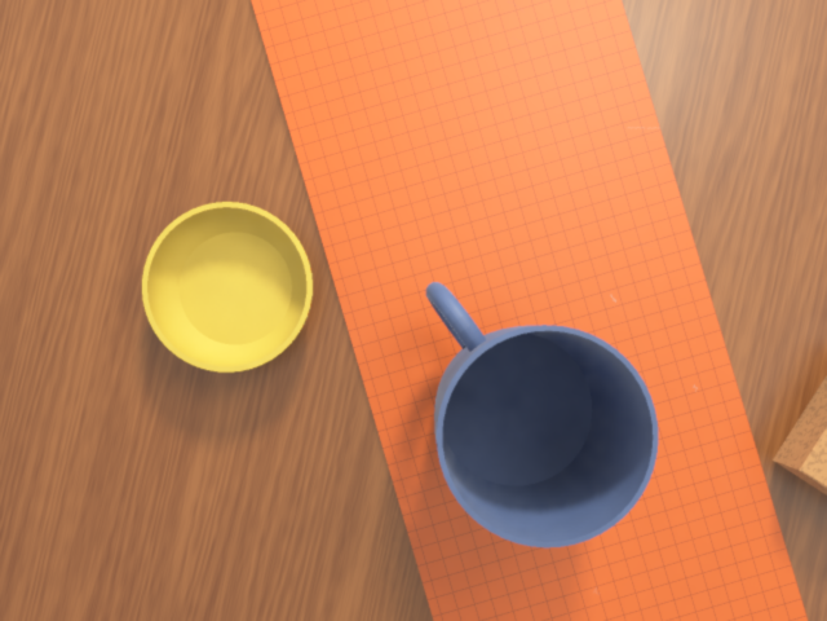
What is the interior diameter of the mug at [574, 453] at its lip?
0.093 m
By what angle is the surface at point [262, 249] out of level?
1°
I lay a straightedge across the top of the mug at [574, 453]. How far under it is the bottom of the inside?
0.113 m
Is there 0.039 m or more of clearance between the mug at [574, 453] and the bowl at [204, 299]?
Yes
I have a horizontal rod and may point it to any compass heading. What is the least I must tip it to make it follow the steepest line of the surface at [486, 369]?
0°
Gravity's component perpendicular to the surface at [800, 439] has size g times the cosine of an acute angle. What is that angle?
90°
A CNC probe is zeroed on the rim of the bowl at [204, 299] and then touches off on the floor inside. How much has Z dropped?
0.022 m
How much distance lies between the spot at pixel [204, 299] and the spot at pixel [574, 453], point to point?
0.231 m
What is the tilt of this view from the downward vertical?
1°
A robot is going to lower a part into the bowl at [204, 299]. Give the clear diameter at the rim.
0.088 m
